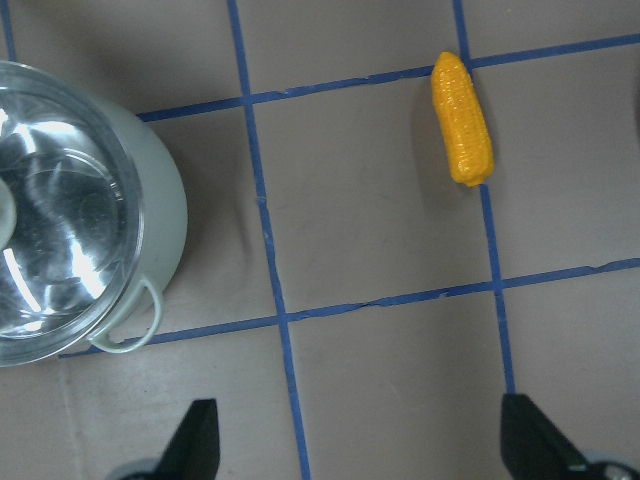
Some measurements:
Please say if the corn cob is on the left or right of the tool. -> right
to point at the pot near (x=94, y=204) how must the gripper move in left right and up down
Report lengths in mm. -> left: 240 millimetres; up: 65 millimetres
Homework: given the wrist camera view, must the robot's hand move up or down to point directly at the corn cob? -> up
